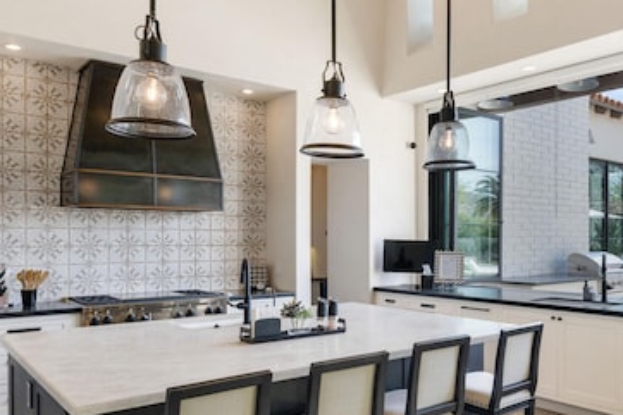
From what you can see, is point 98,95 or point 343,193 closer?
point 98,95

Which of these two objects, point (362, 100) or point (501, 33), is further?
point (362, 100)

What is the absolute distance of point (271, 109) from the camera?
5.99 m

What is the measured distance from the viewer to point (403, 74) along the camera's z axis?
5.85 metres

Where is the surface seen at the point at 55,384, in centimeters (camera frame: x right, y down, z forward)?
(-85, 61, 207)

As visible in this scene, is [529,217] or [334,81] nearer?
[334,81]

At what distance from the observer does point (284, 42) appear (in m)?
5.58

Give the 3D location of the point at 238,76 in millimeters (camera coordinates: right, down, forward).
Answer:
(-607, -1140, 5282)

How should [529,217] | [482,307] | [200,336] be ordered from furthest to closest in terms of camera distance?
[529,217] → [482,307] → [200,336]

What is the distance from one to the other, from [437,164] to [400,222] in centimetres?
276

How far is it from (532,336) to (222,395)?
169 centimetres

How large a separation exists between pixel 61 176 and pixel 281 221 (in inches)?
74.3

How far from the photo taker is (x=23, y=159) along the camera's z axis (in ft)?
16.3

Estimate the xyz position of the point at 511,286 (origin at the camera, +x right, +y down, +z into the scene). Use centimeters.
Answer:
(204, 80, 549)

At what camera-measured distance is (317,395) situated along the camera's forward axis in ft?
6.66

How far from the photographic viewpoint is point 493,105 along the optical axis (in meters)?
5.65

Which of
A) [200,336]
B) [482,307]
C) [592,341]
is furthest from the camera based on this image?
[482,307]

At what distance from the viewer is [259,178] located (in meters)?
6.02

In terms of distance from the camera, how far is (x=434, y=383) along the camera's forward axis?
2420 mm

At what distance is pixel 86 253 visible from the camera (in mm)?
5137

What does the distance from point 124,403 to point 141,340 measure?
998mm

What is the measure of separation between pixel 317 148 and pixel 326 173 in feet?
12.7

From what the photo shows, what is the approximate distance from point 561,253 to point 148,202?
3681 mm
